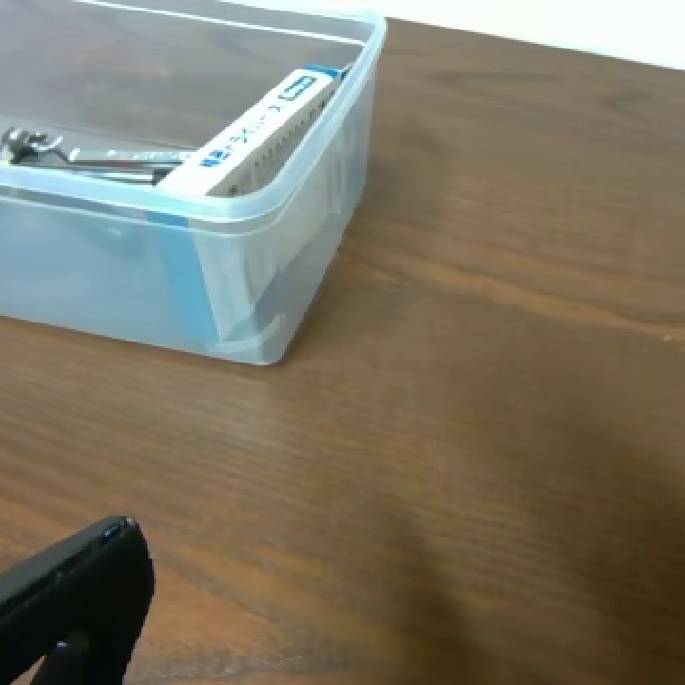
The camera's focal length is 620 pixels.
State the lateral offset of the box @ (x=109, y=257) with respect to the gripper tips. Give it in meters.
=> 0.127 meters left
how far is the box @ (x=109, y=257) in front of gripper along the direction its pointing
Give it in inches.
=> Roughly 6.4 inches
